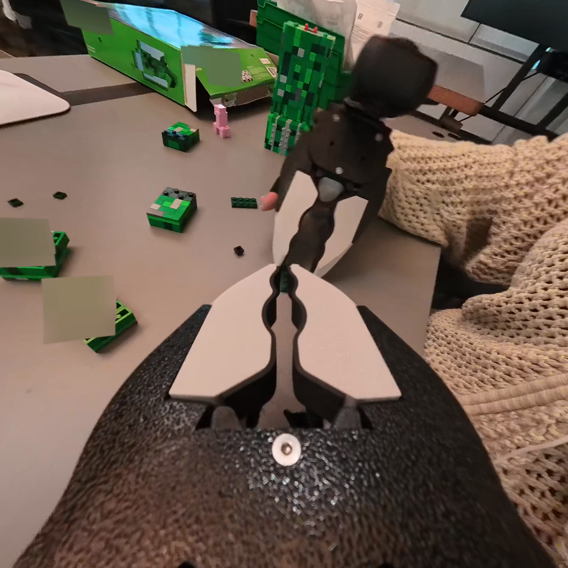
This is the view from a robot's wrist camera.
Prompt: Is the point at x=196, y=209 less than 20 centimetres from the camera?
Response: Nope.

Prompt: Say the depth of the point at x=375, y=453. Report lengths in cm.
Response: 4.9 centimetres.

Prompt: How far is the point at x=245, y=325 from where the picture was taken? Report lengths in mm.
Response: 86 millimetres.

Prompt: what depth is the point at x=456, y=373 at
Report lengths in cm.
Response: 21.5 centimetres.

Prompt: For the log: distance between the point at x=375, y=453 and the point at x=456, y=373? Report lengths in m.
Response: 0.220 metres.

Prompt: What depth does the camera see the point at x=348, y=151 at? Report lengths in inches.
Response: 8.2 inches.

